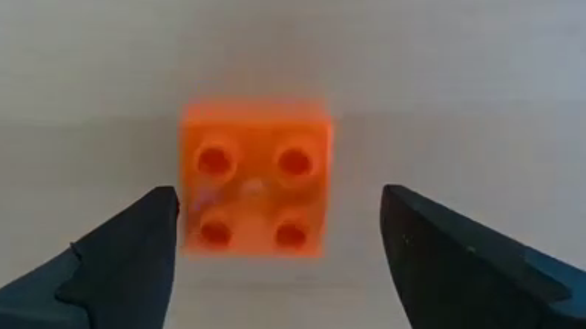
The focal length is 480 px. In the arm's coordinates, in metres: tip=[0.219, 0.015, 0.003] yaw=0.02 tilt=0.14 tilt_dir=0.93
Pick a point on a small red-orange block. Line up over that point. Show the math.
Small red-orange block: pixel (255, 143)
Spot straight below the gripper: (272, 210)
Offset right in the picture ≈ -0.004 m
Offset up in the picture ≈ 0.017 m
Picture right, in the arm's axes = (cos(yaw), sin(yaw)) = (cos(0.02), sin(0.02)) = (1.000, 0.020)
Picture up, in the arm's axes = (-sin(yaw), cos(yaw)) = (-0.020, 1.000)
Move = offset right · picture right + offset up · picture up = -0.004 · (1.000, 0.020) + 0.017 · (-0.020, 1.000) = (-0.004, 0.017) m
Goal = tip + move = (0.219, 0.015) + (-0.004, 0.017) = (0.215, 0.032) m
Distance to move = √((-0.004)² + 0.017²) = 0.017 m
Lined up to begin with (within 0.02 m)? 0.017 < 0.02, so yes
